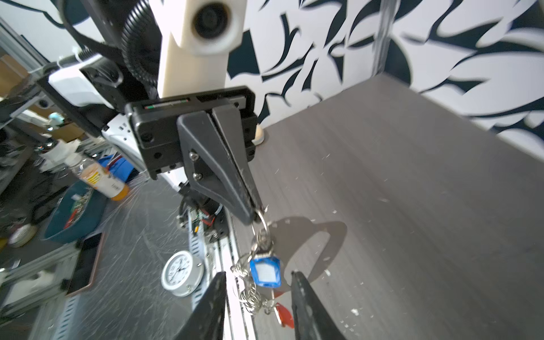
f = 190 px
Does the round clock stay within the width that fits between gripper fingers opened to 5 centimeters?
No.
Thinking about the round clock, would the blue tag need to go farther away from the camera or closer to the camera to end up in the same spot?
Farther.
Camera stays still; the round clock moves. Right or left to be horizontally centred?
Right.
